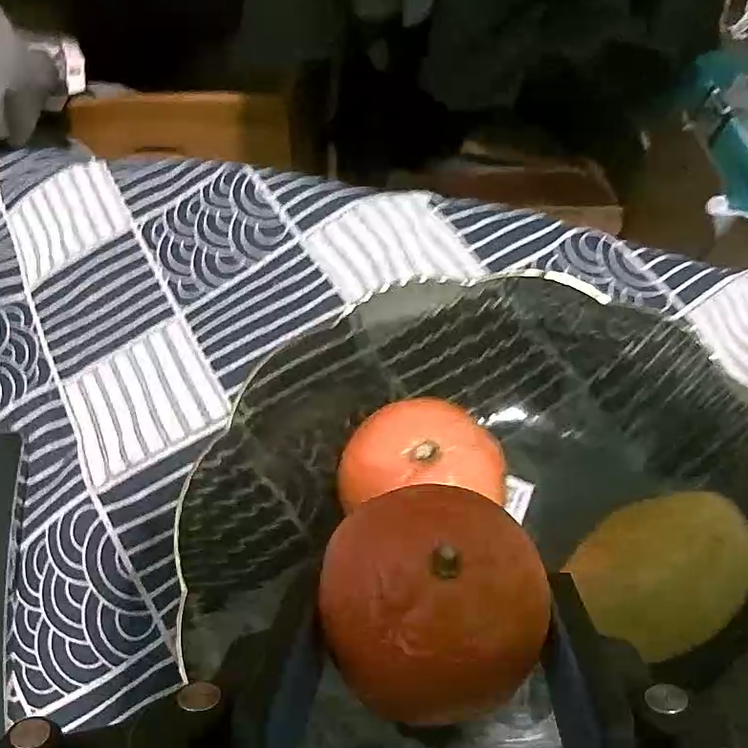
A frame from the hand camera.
If you stood in front of the camera looking at it, would the yellow-green fruit at pixel [669, 567] be on your left? yes
If this image were projected onto a thin translucent screen, which side of the yellow-green fruit at pixel [669, 567] would the large orange fruit at pixel [434, 589] seem to be on, right or left, to someone standing beside the projector? left
With +z pointing forward from the camera, does the yellow-green fruit at pixel [669, 567] have the lesser z coordinate compared with the large orange fruit at pixel [434, 589]? no
